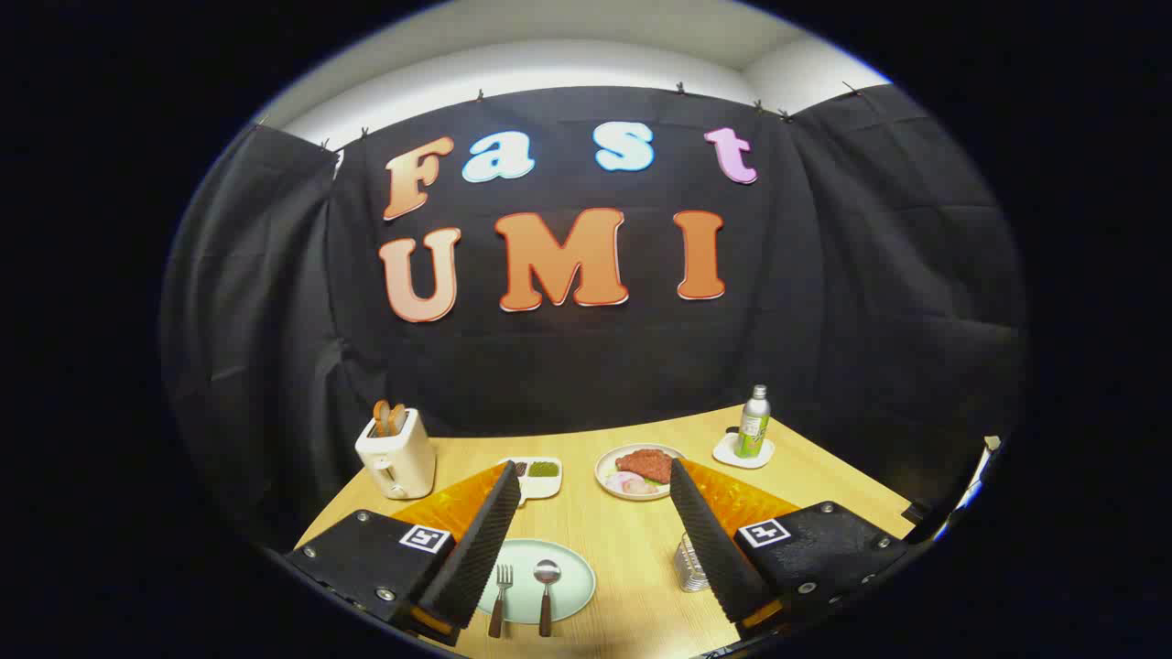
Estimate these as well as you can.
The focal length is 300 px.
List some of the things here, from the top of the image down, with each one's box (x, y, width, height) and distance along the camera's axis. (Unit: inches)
green bottle: [734, 384, 36, 75], 20.9 in
white toaster: [354, 408, 82, 92], 17.6 in
white coaster: [712, 433, 63, 36], 23.9 in
cooked meat: [616, 448, 55, 35], 22.5 in

